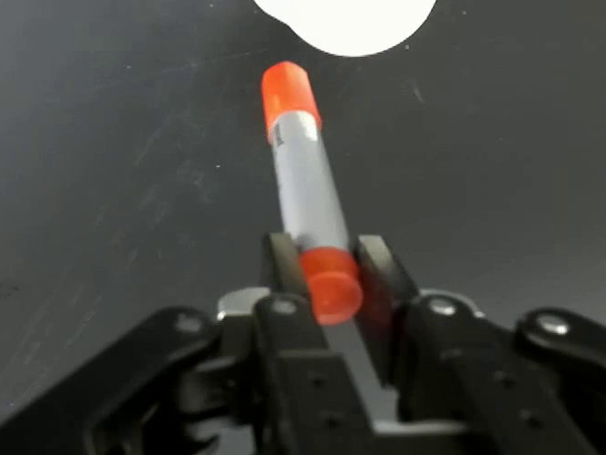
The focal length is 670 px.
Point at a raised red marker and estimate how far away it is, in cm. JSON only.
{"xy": [312, 191], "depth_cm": 19.0}
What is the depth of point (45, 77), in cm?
41.5
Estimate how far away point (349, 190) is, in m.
0.478
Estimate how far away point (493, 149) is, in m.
0.491
